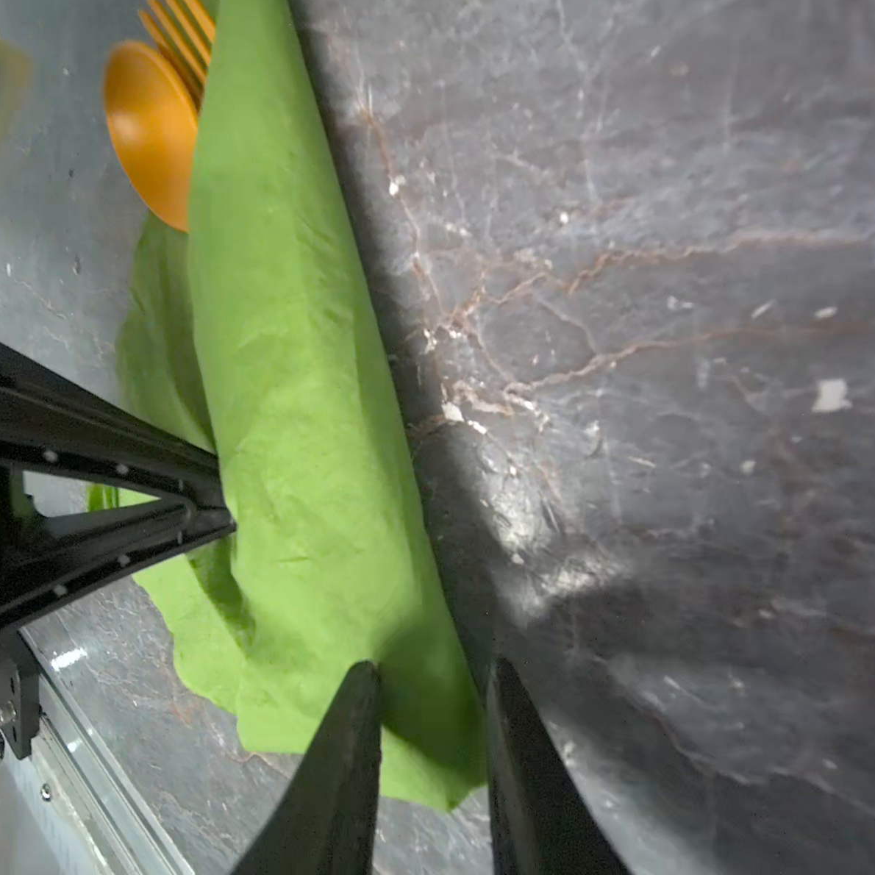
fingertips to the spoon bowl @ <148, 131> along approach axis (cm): 10.1
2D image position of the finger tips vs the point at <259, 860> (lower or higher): higher
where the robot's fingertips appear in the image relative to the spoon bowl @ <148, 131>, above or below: below
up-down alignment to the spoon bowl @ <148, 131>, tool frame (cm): up 9.2
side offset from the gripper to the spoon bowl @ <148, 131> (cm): left 8.0
